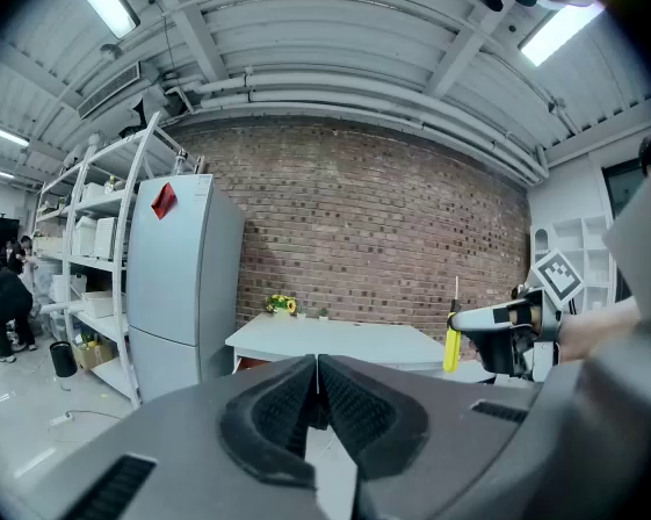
[request] Find how much deeper pixel 355,130 is than pixel 399,332 in this image. Report lengths in m. Round it. Just the number.
[reply] 0.3
[request] Given pixel 374,293 and pixel 255,319, return the one closer to the camera.
[reply] pixel 255,319
[request] Next: pixel 467,186 or pixel 236,297, which is closer to the camera?
[reply] pixel 236,297
[request] What's the depth of pixel 370,246 in this frame? Report lengths in m. Round it. Just the number.
[reply] 1.3
[request] Work out how far pixel 467,186 is from pixel 236,297. Report lengths in m. Round it. Just the number.
[reply] 2.4
[request] Judging from the image, how far is pixel 255,319 from pixel 370,246? Report lengths in m. Round it. Just the number.
[reply] 1.0
